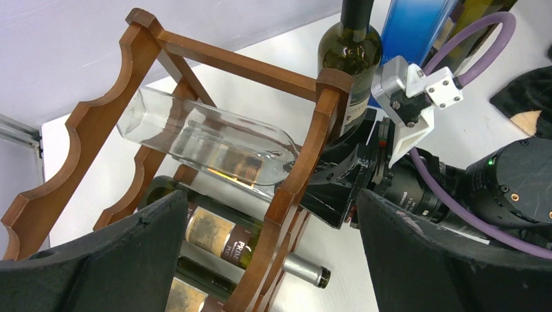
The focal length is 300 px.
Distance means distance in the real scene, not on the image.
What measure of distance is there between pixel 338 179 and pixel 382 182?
1.49 inches

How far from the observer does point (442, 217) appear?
0.837 feet

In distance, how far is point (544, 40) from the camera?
1.678 feet

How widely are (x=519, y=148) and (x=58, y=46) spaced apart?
0.60m

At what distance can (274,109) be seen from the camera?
538 millimetres

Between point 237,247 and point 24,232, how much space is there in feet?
0.74

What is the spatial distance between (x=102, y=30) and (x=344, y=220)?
0.47 metres

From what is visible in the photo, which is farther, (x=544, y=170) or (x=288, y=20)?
(x=288, y=20)

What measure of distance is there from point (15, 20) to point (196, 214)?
1.215 ft

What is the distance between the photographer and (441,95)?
19.3cm

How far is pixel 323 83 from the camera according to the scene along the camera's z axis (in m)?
0.24

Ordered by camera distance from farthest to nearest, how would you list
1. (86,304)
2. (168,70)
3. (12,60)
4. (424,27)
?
(12,60) → (168,70) → (424,27) → (86,304)

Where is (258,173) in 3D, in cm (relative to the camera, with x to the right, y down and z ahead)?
(-1.7, 1.8, 29.4)

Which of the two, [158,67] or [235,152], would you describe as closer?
[235,152]

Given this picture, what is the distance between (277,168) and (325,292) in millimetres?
249

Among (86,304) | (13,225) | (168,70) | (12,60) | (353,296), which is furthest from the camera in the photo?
(12,60)

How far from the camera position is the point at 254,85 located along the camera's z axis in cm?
55.8

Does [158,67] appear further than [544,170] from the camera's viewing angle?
Yes

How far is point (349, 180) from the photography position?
0.26m

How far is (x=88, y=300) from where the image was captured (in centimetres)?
6.9

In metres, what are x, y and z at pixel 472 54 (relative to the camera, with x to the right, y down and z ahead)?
(0.286, -0.148, 0.431)

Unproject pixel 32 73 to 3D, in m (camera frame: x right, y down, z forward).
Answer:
(-0.407, -0.139, 0.492)

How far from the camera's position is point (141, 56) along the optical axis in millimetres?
304
